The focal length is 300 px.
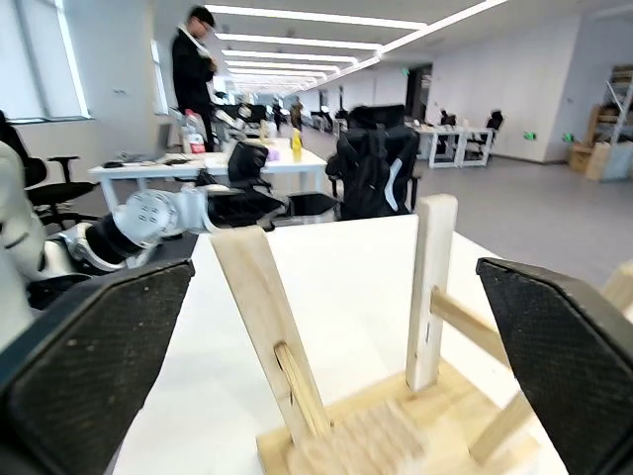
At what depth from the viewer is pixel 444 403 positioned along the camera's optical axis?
325 millimetres

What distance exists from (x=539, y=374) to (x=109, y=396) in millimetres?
95

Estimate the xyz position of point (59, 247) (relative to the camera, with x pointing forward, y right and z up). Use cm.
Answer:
(35.7, -31.8, 0.5)

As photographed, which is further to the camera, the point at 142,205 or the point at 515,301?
the point at 142,205

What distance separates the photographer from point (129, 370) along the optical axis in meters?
0.068

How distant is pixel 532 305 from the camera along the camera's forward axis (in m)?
0.073

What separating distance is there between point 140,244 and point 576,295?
1.390 feet

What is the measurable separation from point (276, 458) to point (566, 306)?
28.1 centimetres

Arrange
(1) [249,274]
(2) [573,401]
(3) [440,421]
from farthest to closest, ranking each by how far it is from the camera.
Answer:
1. (3) [440,421]
2. (1) [249,274]
3. (2) [573,401]

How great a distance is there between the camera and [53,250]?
1.150ft

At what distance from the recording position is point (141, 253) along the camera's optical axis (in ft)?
1.280

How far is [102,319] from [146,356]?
0.018 m

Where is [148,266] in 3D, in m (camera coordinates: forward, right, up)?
(0.080, -0.048, -0.004)

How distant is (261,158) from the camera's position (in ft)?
1.107

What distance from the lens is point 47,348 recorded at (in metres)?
0.049

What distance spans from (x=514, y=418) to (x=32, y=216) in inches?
20.45

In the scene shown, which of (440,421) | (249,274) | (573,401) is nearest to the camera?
(573,401)

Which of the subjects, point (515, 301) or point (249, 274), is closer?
point (515, 301)

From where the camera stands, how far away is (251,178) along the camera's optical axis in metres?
0.337

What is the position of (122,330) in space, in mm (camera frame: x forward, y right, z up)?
(66, -45, -17)

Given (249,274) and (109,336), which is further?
(249,274)

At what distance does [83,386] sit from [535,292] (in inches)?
3.80

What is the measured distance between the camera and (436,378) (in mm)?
347
